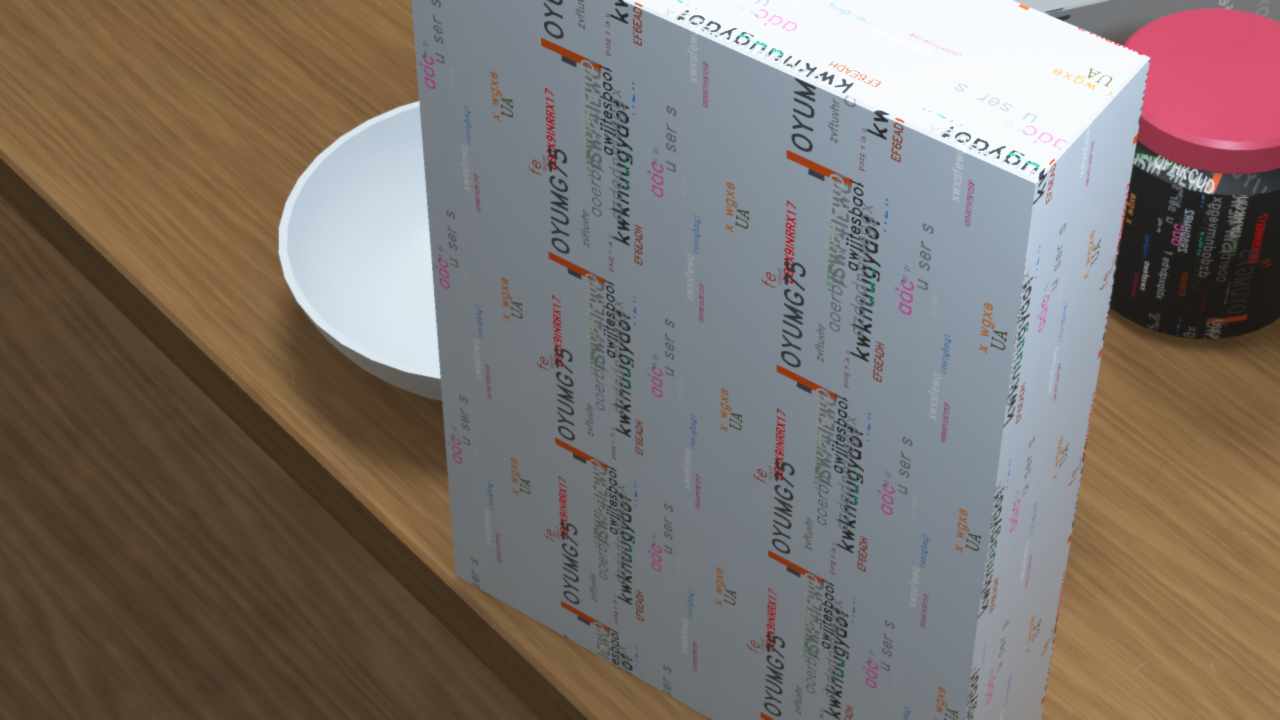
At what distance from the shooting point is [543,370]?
849 mm

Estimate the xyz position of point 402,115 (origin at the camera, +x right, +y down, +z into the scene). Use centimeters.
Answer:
(-9.0, -9.2, 105.4)

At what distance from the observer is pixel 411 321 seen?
1037 mm

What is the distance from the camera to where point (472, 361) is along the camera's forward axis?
0.869 metres

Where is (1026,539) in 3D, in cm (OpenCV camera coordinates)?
(11.1, 5.1, 80.0)

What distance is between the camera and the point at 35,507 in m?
2.175

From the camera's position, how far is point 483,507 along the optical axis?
0.918 metres

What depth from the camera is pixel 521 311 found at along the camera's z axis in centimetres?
83.7

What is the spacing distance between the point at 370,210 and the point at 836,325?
341 mm

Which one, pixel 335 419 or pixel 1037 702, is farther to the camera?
pixel 335 419

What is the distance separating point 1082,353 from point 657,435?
5.34 inches

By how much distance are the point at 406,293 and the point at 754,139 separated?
1.124 feet

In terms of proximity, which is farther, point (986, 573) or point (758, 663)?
point (758, 663)

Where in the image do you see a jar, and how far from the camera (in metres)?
[1204, 179], 0.977 metres

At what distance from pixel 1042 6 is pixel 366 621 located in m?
1.099

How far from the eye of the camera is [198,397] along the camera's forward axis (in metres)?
2.258

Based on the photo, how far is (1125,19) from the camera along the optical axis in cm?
112.9

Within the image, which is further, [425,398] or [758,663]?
[425,398]
